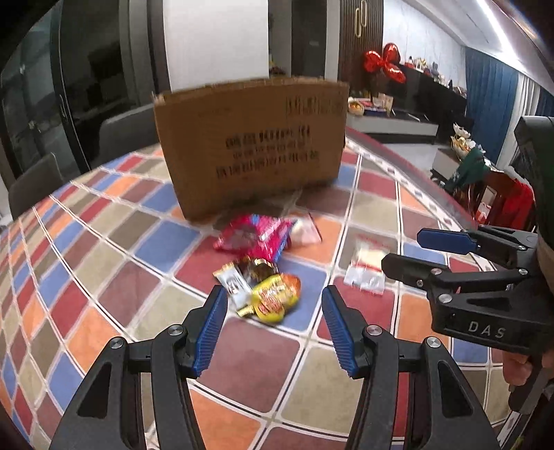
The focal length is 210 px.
<question>Check if the point at (259, 414) is closer to camera than the point at (331, 69).</question>
<answer>yes</answer>
<question>How far is the point at (163, 400) from where the picture was taken?</question>
<answer>about 3.9 centimetres</answer>
<question>Please estimate how far the point at (246, 356) lies from the point at (163, 400).</question>
<answer>about 12.4 centimetres</answer>
<question>Estimate how far the point at (193, 296) lies from the point at (338, 230) in the physical scene.</question>
<answer>about 17.7 centimetres</answer>
<question>please estimate depth for the point at (396, 319)</question>
<answer>about 16.7 centimetres</answer>
<question>How much further away from here is the point at (338, 230) than the point at (193, 296)?</question>
<answer>about 5.8 centimetres</answer>
<question>How far into the scene is the point at (246, 356), counting from the camera?</question>
<answer>about 15.1 centimetres</answer>
